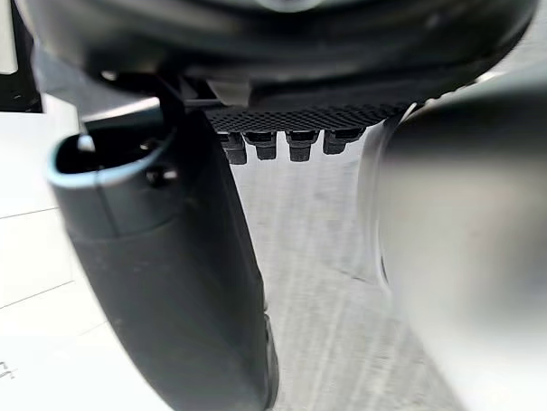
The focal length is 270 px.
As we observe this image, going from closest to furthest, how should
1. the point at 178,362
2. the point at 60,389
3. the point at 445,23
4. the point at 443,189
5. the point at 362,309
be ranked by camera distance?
1. the point at 445,23
2. the point at 178,362
3. the point at 443,189
4. the point at 362,309
5. the point at 60,389

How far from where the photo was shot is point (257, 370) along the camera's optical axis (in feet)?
0.234

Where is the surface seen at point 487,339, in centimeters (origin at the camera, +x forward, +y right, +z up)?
(4.9, 4.0, -2.5)

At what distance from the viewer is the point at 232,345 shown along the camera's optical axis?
65 mm

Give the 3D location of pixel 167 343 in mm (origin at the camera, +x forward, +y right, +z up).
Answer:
(60, -23, -30)

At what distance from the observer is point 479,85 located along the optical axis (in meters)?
0.065

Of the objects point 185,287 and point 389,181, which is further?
point 389,181

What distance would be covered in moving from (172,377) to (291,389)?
105.7cm

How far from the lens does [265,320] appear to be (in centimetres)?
7.7

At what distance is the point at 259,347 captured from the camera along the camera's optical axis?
0.233ft

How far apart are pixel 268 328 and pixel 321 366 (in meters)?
0.901

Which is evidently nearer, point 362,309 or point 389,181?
point 389,181

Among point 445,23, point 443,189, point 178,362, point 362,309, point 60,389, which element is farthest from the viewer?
point 60,389

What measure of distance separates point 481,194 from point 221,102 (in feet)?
0.249

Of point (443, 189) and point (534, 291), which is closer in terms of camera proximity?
point (534, 291)

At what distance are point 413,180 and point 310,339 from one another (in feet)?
2.845

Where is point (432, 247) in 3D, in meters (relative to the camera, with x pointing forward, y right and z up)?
(0.061, 0.036, -0.010)

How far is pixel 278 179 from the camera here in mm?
795

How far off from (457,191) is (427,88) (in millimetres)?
42

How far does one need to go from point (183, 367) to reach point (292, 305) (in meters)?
0.848

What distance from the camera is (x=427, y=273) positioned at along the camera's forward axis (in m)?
0.061

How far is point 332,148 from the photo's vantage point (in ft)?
0.442

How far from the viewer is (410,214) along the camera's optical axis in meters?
0.094
